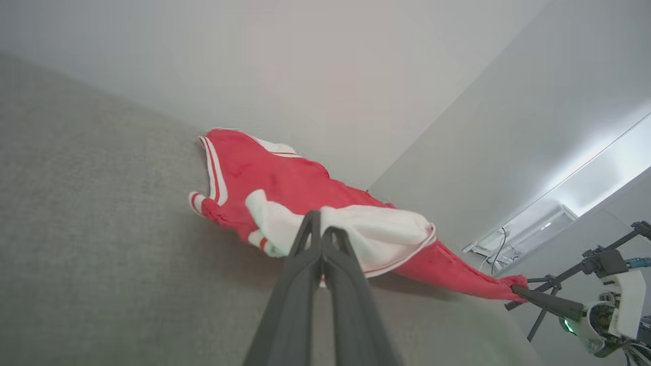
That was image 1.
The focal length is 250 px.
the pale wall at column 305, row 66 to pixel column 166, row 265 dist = 452 millimetres
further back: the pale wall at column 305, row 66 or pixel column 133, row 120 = The pale wall at column 305, row 66
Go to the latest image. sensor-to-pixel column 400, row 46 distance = 533 millimetres
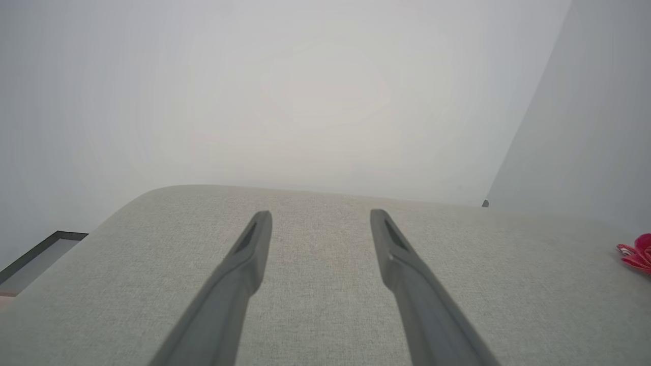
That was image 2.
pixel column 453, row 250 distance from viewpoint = 348 millimetres
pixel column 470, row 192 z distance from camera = 785 millimetres
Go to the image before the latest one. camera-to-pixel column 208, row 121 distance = 542 millimetres
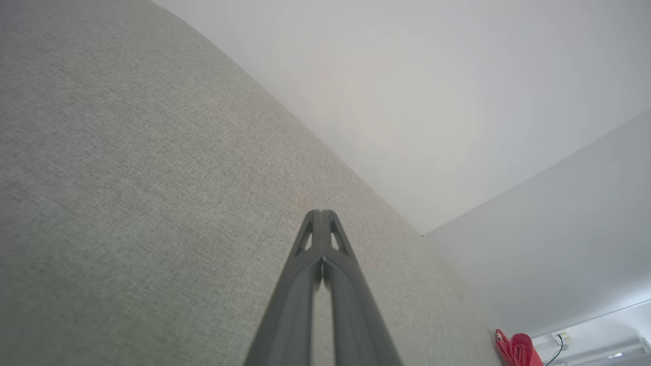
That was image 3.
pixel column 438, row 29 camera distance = 532 millimetres
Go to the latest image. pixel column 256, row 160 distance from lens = 277 millimetres
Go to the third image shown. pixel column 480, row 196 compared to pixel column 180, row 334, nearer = Pixel column 180, row 334
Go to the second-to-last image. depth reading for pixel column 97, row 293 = 252 millimetres
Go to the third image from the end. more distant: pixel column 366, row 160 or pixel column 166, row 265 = Pixel column 366, row 160
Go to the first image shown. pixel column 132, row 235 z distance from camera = 177 millimetres
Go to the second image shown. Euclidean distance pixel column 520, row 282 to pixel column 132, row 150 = 919 millimetres
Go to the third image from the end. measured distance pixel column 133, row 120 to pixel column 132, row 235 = 165 millimetres
